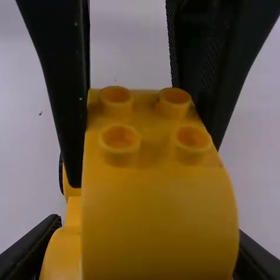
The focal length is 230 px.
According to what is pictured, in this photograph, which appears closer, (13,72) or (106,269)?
(106,269)

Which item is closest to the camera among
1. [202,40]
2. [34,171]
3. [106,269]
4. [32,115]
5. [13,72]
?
[106,269]

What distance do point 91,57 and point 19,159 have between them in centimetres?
11.1

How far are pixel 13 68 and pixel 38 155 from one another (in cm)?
9.4

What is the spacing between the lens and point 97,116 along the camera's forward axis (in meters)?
0.062

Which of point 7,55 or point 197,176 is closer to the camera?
point 197,176

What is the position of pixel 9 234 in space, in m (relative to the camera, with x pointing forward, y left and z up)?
(0.098, 0.058, -0.042)

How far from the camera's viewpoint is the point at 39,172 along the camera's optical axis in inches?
4.69

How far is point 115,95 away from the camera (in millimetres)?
66

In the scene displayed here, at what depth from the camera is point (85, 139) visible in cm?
5.7

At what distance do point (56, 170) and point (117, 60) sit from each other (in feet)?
0.373

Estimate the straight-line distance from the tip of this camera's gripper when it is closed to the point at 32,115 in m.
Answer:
0.099

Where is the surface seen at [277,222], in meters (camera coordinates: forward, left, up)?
(0.111, -0.066, -0.040)

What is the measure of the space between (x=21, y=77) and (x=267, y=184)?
18.0cm

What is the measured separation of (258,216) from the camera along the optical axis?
0.112 m

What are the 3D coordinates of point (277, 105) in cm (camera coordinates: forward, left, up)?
(16.9, -10.0, 2.5)

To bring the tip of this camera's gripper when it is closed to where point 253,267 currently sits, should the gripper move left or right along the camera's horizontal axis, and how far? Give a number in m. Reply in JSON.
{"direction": "right", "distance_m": 0.032}

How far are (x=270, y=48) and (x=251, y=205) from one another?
177 millimetres

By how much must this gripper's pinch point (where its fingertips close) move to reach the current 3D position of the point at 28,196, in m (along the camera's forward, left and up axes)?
(0.016, 0.052, 0.008)

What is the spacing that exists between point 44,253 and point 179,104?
6.4cm

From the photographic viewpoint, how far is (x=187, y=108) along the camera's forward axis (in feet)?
0.213

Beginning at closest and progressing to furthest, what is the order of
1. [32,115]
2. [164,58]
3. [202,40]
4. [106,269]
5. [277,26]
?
[106,269] → [202,40] → [32,115] → [164,58] → [277,26]

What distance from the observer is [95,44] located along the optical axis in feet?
0.688

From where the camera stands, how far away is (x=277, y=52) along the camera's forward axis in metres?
0.221

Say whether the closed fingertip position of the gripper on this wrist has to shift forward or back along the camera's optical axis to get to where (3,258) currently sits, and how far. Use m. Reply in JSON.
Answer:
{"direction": "back", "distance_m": 0.036}

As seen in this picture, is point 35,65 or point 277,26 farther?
point 277,26

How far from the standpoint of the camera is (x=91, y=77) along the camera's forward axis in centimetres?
17.6
